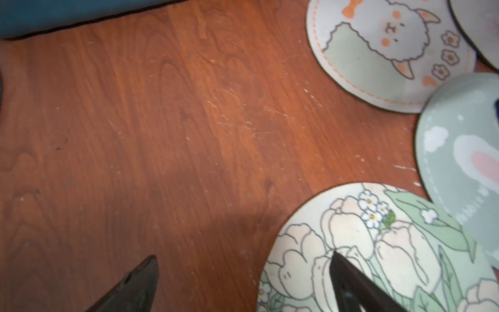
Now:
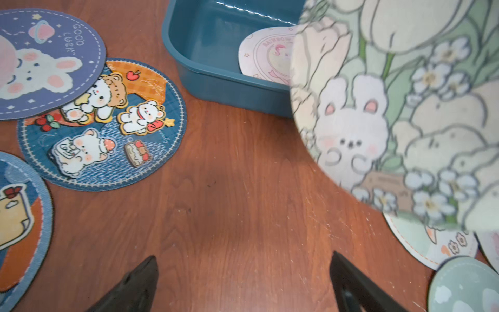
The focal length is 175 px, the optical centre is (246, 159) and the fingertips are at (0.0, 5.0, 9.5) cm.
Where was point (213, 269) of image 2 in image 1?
[93, 249]
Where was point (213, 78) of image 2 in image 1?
out of view
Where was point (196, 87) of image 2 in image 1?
out of view
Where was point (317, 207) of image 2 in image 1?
[229, 107]
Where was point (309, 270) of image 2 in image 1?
[235, 190]
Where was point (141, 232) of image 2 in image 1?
out of view
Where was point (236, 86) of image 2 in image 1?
out of view
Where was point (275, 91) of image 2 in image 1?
out of view
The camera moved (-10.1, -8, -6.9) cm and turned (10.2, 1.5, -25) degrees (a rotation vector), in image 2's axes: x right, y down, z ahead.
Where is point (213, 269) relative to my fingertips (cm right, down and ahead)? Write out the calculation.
In image 1: (93, 249)
Lens distortion: small
With the camera's turn undone = (93, 249) rotated by (-10.2, -1.5, 25) degrees = (39, 208)
Shift in x = 39 − 213 = -174 px
Pixels from centre = 39 − 246 = -207 px
Depth = (focal length × move right − pixels from centre × move ahead) / shift = (175 × (-10.1) − (-207) × (-6.9)) / (-174) = (-1767.5 − 1428.3) / (-174) = -3195.8 / (-174) = 18.4 cm
Right of the camera ≈ -3.4 cm
Down from the camera ≈ 10.8 cm
Offset = (right, down, depth) − fingertips = (-3.4, 10.8, 18.4) − (0.0, 5.0, 9.5) = (-3.4, 5.8, 8.9) cm
Would closing now pinch that exact spot? no
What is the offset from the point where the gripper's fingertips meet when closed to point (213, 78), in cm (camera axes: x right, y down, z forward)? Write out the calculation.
In image 1: out of view, so can't triangulate
Depth by eye ≈ 20.2 cm
Right of the camera ≈ -3.8 cm
Down from the camera ≈ -8.8 cm
Offset = (right, down, depth) − fingertips = (-3.8, -8.8, 20.2) − (0.0, 5.0, 9.5) = (-3.8, -13.8, 10.7) cm
Would closing now pinch that exact spot? no
